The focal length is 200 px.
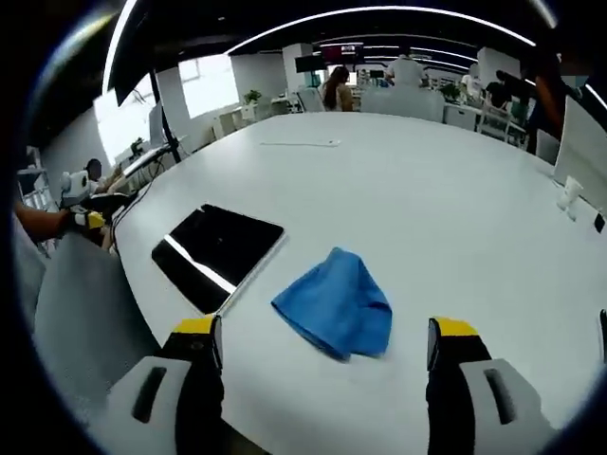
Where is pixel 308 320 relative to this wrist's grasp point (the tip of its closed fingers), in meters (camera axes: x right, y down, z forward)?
(-0.016, 0.020, 0.028)

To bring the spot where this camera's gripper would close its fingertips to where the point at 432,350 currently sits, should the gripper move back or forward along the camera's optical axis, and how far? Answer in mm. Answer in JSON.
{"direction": "back", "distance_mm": 58}

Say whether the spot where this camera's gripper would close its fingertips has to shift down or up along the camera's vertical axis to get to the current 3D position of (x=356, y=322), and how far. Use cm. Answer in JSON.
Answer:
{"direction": "down", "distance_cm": 2.1}

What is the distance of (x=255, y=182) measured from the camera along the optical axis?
420mm

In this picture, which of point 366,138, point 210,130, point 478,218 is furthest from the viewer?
point 210,130

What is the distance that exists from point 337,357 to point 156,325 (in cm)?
22.3

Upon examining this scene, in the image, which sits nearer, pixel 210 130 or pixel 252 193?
pixel 252 193

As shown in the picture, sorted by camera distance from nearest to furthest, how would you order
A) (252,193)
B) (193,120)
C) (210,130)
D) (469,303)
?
1. (469,303)
2. (252,193)
3. (193,120)
4. (210,130)

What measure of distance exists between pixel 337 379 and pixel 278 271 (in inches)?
5.35

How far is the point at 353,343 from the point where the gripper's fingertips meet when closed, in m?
0.047

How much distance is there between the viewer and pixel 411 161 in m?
0.420

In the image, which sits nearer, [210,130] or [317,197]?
[317,197]

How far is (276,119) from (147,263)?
3.897 feet

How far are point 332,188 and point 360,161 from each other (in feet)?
0.467

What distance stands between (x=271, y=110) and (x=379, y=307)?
4649 millimetres

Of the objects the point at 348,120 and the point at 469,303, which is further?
the point at 348,120

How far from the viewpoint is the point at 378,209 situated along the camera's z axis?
293 millimetres

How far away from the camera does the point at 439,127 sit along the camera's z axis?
0.735 m

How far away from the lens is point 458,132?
67.5 centimetres

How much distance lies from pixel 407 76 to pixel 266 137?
218.4 centimetres

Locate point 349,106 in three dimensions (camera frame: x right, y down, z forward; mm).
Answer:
(442, -1547, 2100)

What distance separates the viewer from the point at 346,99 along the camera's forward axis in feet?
6.616

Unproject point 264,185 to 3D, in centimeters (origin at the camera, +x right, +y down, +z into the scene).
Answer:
(-10.4, -9.6, 40.2)

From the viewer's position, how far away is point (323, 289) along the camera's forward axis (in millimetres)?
173

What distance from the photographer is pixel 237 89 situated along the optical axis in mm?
4642

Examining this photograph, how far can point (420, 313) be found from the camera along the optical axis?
16.2 centimetres

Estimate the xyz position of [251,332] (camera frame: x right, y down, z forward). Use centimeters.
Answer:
(-6.1, 10.0, 17.2)
